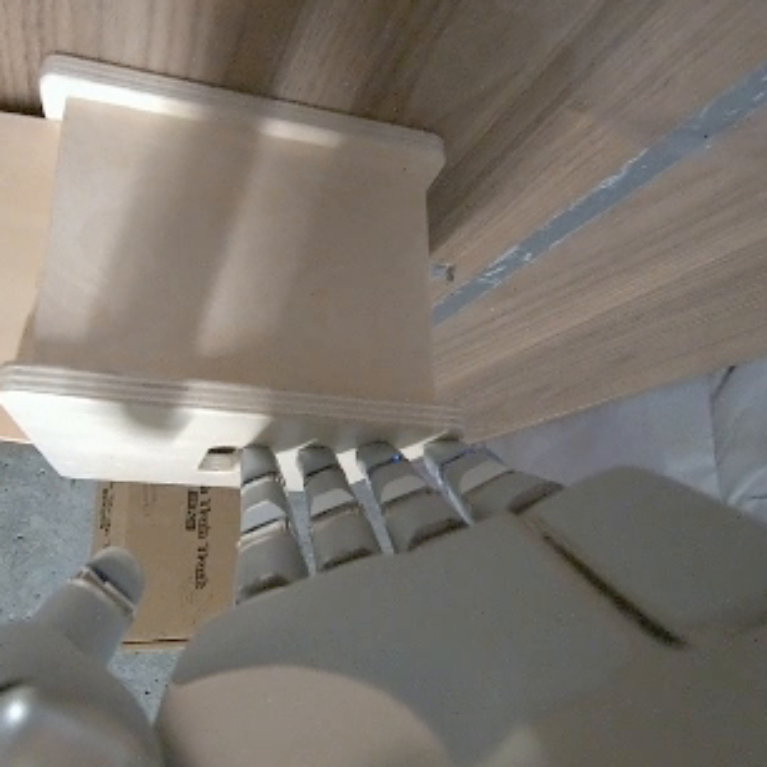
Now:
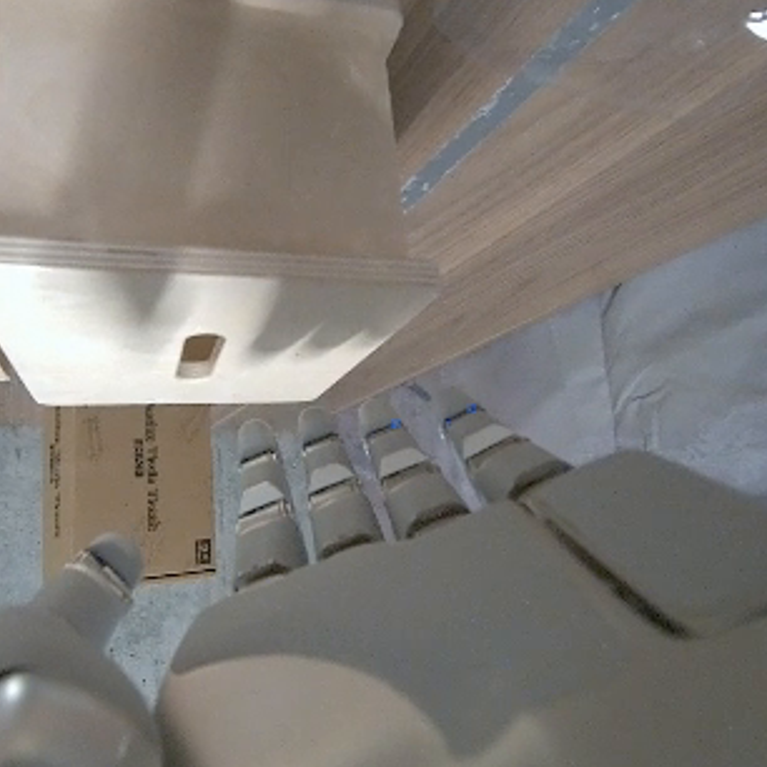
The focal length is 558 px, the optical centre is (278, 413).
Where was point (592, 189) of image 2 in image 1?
[723, 267]
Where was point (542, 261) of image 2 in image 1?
[649, 337]
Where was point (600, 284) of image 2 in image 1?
[713, 364]
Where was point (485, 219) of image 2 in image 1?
[590, 292]
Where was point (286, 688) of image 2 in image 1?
moved
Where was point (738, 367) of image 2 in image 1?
out of view
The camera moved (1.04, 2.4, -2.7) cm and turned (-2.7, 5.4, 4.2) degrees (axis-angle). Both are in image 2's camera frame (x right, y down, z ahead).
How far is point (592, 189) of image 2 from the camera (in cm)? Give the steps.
Same point in image 1: (723, 267)
Lens distortion: small, but non-square pixels can throw off triangulation
Depth: about 34.6 cm
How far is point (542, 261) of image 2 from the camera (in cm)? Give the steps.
Same point in image 1: (649, 337)
Lens distortion: small, but non-square pixels can throw off triangulation
Depth: about 43.6 cm
